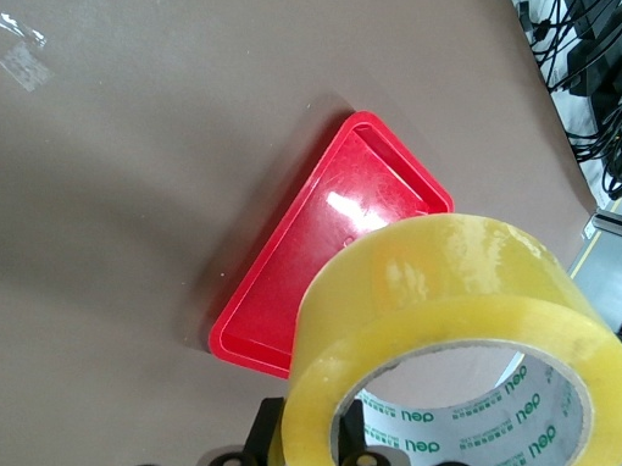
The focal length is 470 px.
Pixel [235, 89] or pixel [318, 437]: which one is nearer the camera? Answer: Pixel [318, 437] is nearer the lens.
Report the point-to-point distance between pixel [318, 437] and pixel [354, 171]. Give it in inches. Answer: Estimated: 19.6 inches.
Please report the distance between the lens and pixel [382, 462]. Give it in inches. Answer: I'd estimate 4.5 inches.
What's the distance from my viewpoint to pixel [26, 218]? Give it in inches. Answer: Roughly 16.7 inches from the viewpoint.
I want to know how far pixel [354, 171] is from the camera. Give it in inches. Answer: It's roughly 24.1 inches from the lens.
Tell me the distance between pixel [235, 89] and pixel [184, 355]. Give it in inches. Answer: I'd say 12.2 inches.
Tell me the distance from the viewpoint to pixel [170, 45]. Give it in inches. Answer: The camera is 17.3 inches from pixel [170, 45].
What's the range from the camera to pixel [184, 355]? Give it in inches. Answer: Looks like 22.3 inches.
